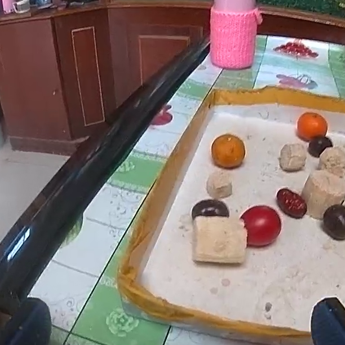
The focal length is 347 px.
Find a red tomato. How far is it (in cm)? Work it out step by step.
Pixel: (261, 226)
Endpoints: (257, 205), (267, 246)
Span in pixels = √((267 − 257)² + (246 − 205)²) = 42 px
True span ≈ 3.0 cm
Depth = focal length × true span / span in pixels = 347 × 3.0 / 42 = 24.8 cm
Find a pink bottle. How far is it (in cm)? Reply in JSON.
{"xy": [233, 22], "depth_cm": 48.5}
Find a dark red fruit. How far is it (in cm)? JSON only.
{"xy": [290, 202], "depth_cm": 27.0}
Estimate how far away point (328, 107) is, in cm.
36.6
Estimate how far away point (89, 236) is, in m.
0.26
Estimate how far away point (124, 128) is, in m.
0.37
